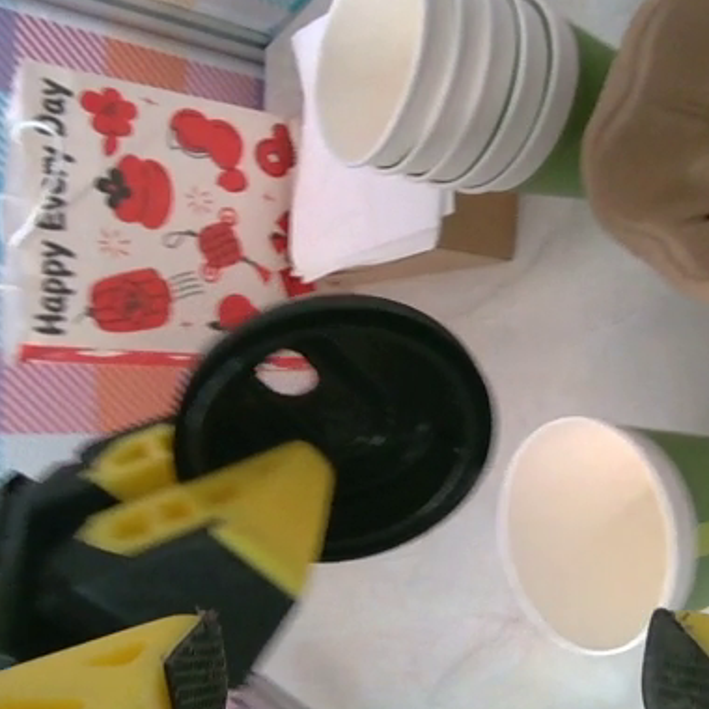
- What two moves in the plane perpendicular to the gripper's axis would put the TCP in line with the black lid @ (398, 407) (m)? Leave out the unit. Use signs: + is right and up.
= -0.008, -0.030
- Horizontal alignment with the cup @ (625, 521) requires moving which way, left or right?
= right
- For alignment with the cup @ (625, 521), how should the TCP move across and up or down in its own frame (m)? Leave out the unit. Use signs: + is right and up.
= 0.092, -0.137
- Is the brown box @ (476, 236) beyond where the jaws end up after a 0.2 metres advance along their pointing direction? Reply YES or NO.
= YES
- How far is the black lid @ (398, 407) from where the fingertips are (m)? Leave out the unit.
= 0.122
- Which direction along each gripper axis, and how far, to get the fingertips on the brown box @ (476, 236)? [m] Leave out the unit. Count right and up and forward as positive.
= 0.031, -0.052, 0.378
